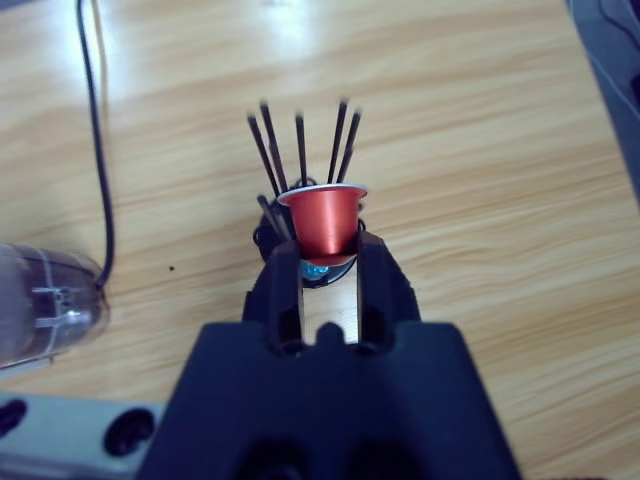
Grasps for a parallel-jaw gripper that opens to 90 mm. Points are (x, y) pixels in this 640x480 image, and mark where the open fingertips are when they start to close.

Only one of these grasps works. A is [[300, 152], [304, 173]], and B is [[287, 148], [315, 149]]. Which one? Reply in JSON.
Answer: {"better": "B", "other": "too_narrow"}

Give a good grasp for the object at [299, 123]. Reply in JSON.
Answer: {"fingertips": [[289, 155], [314, 155]]}

